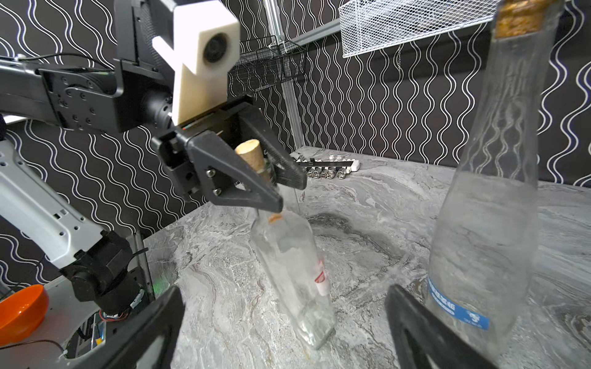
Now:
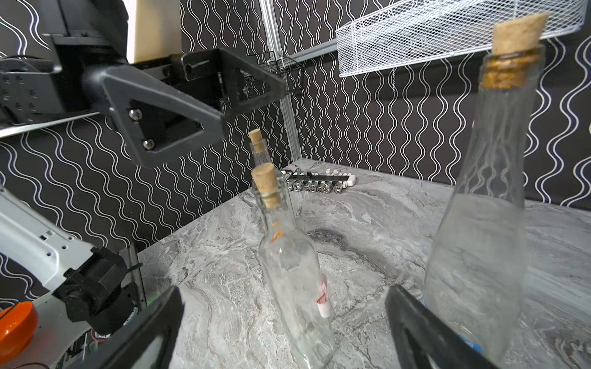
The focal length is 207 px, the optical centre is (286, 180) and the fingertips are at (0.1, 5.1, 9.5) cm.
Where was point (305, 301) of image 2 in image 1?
[305, 281]
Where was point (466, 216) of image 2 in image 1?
[472, 195]
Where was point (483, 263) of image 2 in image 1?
[490, 243]
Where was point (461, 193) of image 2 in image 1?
[465, 171]
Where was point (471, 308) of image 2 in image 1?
[478, 286]
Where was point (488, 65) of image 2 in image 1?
[502, 9]
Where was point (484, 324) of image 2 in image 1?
[490, 302]
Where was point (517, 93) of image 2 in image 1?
[533, 40]
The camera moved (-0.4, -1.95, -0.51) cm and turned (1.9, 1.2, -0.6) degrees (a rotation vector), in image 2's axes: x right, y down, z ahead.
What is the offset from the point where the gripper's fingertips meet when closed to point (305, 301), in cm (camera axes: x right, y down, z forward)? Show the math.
Same point in image 1: (305, 281)
Lens distortion: small, but non-square pixels can throw off triangulation
Depth by eye ≈ 22.7 cm
Right of the camera ≈ 2.1 cm
Down from the camera ≈ 12.4 cm
From the fingertips = (right, down, depth) − fingertips = (2.1, 12.4, 22.7) − (0.1, 5.1, 9.5) = (2.0, 7.3, 13.2) cm
Between the fingers? no
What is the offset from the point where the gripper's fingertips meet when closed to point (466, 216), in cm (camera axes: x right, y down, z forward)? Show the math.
Same point in image 1: (472, 195)
Lens distortion: small, but non-square pixels can throw off triangulation
Depth by eye ≈ 17.7 cm
Right of the camera ≈ 15.4 cm
Down from the camera ≈ 2.9 cm
From the fingertips = (right, down, depth) − fingertips = (15.4, 2.9, 17.7) − (0.1, 5.1, 9.5) = (15.3, -2.2, 8.2) cm
Between the fingers? no
